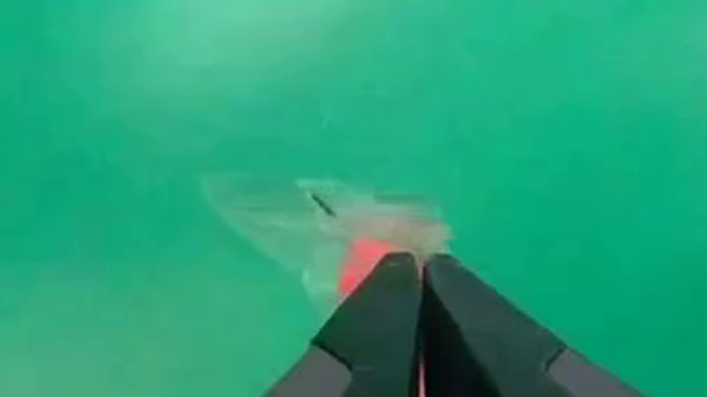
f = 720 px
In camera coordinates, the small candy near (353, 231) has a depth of 22.2 cm.
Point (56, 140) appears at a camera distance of 18.9 cm.
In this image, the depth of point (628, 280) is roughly 26.4 cm.
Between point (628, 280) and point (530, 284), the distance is 4.3 cm.
